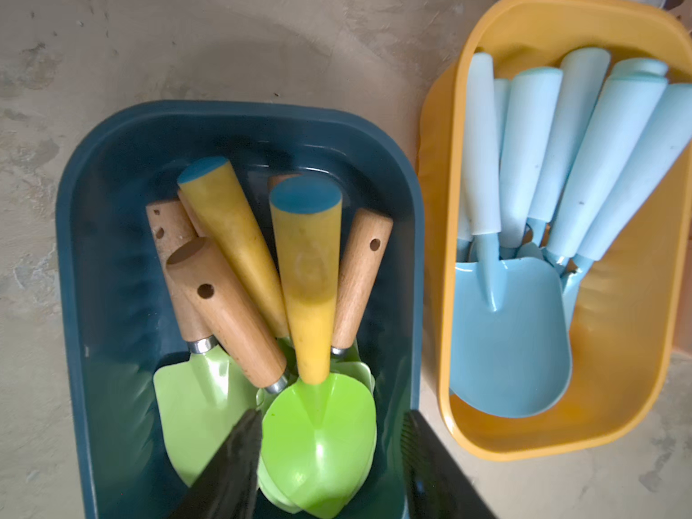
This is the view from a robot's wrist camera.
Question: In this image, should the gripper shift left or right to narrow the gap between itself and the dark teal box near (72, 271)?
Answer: left

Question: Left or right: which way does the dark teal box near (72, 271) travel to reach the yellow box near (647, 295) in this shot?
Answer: right

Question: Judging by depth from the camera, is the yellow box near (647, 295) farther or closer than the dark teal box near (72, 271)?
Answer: farther

